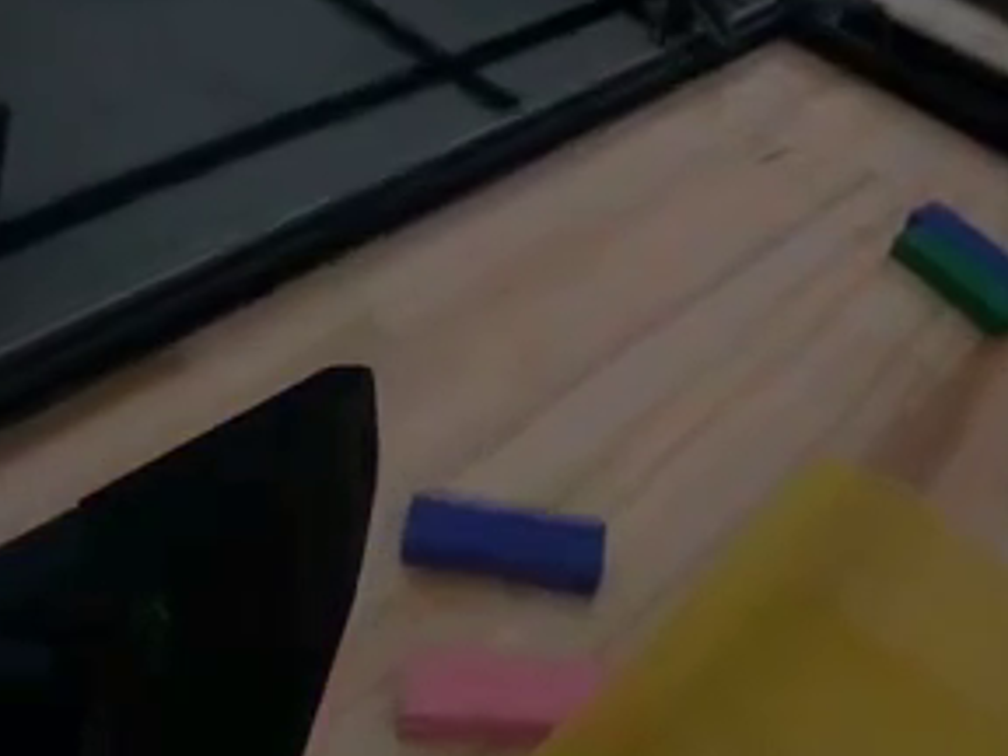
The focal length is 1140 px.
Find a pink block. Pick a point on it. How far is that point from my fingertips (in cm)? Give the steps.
Where the fingertips would meet: pixel (721, 422), depth ≈ 11.0 cm
Pink block: pixel (495, 701), depth ≈ 38.2 cm
Ahead = object depth - fingertip depth = 38.2 - 11.0 = 27.2 cm
Right of the fingertips ≈ -5.1 cm
Down from the fingertips ≈ 14.2 cm
Straight-line distance = sqrt(ahead^2 + right^2 + down^2) = sqrt(27.2^2 + (-5.1)^2 + 14.2^2) = 31.1 cm
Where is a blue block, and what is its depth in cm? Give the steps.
Location: (505, 544)
Edges: (402, 528), (603, 560)
Apparent size = sqrt((603 - 402)^2 + (560 - 528)^2) = 204 px
Physical size ≈ 7.7 cm
Depth = focal length * physical size / apparent size = 1140 * 7.7 / 204 = 43.0 cm
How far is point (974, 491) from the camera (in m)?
0.512
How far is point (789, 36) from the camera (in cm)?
82.4
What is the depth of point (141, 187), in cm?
189.4
